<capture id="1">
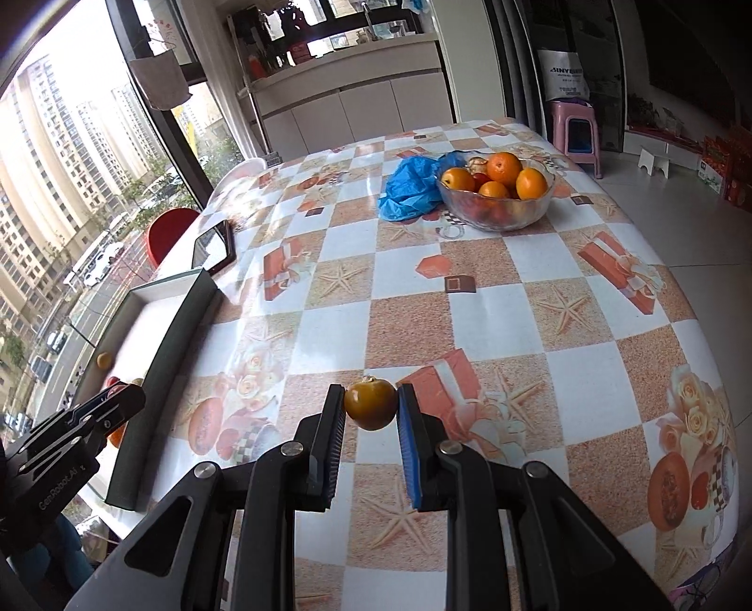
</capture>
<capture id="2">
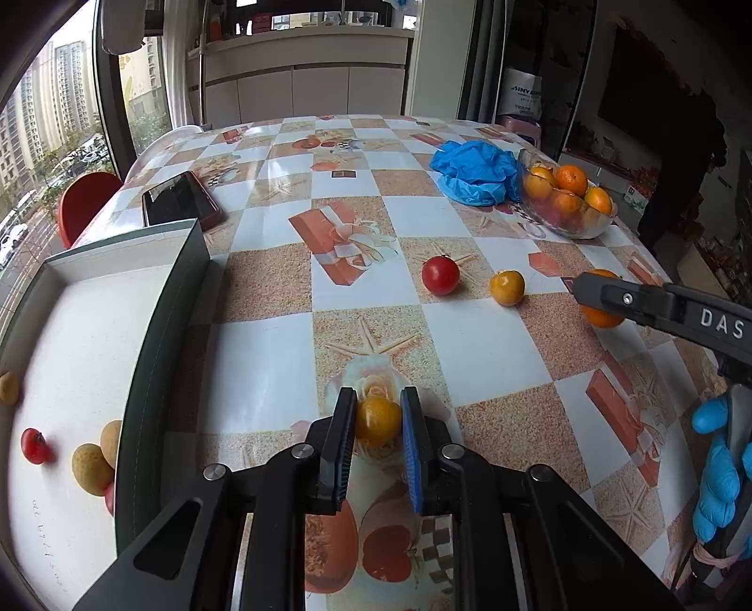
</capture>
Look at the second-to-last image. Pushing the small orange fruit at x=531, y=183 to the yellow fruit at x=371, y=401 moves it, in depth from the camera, closer
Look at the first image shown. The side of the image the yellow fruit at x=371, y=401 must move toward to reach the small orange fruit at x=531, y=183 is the right.
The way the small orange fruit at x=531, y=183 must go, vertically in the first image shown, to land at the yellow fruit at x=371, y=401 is down.
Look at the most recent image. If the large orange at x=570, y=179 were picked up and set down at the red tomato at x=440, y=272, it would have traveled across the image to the left.
